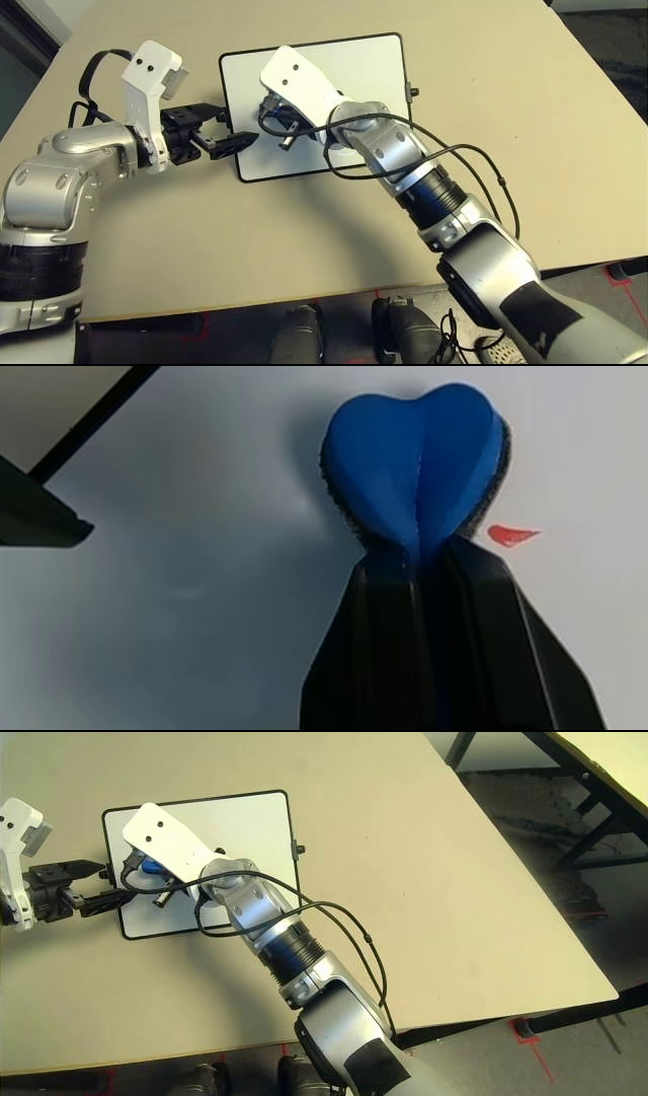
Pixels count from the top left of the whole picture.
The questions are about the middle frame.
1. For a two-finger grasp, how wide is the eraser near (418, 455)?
3.3 cm
